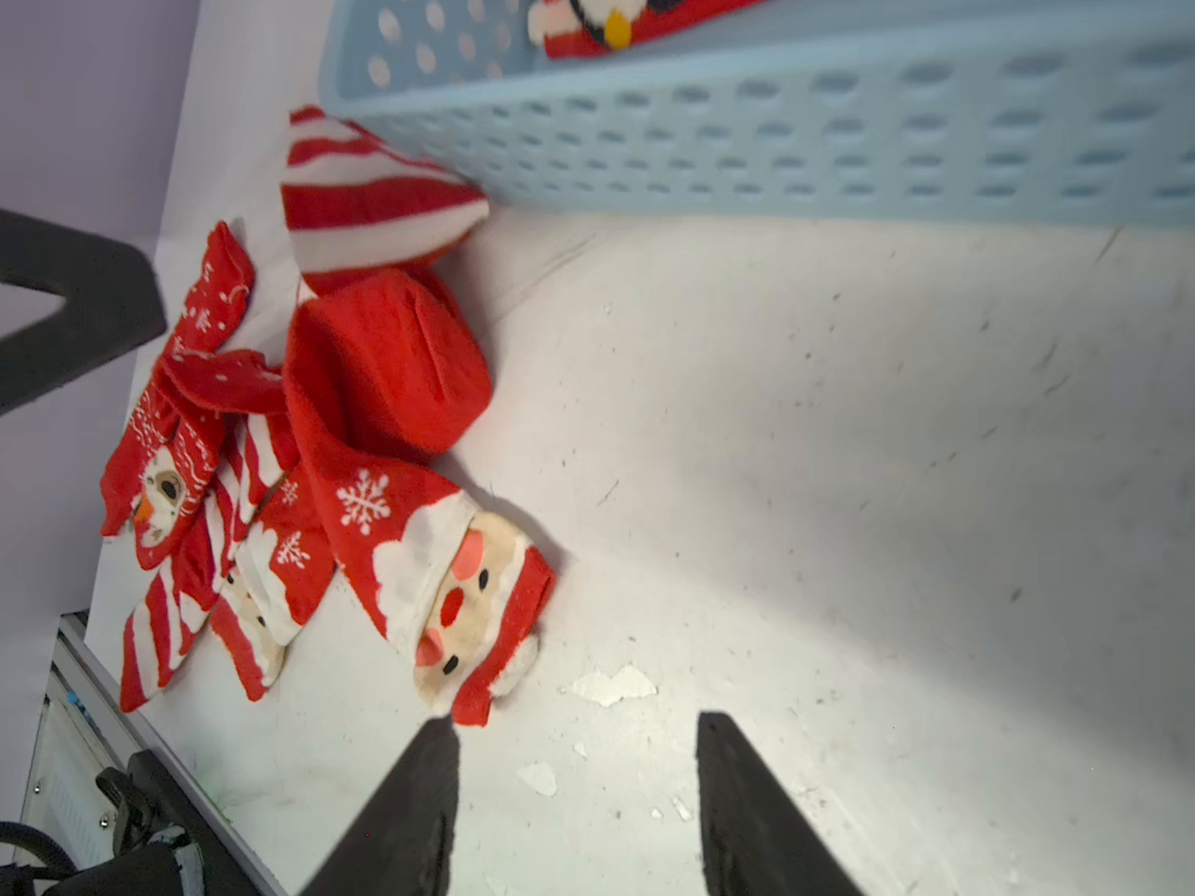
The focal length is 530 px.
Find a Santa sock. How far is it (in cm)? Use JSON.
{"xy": [388, 386], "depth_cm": 22.5}
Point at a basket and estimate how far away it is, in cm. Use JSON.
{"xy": [1064, 100], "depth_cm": 9.1}
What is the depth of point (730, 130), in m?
0.129
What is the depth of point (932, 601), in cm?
14.4
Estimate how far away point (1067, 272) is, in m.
0.137
